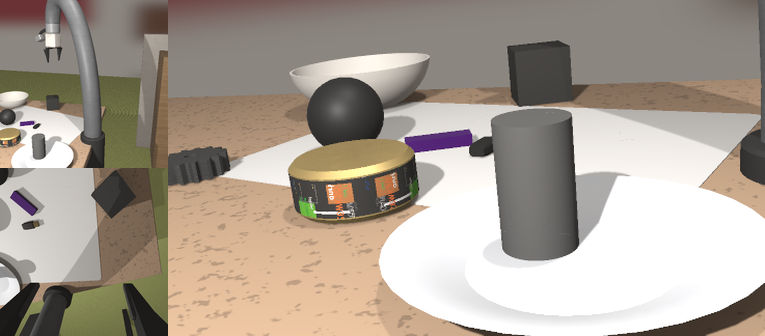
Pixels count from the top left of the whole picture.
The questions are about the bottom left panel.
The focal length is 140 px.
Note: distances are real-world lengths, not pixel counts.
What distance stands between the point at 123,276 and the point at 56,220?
241 millimetres

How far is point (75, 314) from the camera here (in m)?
1.865

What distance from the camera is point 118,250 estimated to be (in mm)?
358

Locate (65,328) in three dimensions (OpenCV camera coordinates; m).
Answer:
(-0.261, 1.117, 2.025)

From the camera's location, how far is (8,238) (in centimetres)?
37.2

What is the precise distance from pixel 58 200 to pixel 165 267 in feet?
4.785

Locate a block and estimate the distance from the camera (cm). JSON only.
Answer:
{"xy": [113, 194], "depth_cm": 24.4}

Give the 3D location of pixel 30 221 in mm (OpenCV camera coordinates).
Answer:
(-127, -72, 337)

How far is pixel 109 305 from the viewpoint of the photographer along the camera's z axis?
1.734 meters

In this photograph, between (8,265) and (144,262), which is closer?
(144,262)

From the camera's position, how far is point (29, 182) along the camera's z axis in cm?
30.4

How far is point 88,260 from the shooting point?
380 millimetres

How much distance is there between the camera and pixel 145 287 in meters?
1.552

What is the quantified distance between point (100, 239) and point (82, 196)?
0.113 meters

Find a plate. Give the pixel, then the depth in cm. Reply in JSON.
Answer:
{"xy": [1, 284], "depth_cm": 44.6}

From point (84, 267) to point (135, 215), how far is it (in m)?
0.194

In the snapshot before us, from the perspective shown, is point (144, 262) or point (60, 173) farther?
point (144, 262)

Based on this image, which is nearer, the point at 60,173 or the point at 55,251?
the point at 60,173

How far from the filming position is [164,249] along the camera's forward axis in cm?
131.4

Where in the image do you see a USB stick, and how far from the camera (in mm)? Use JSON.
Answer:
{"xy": [30, 225], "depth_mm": 338}
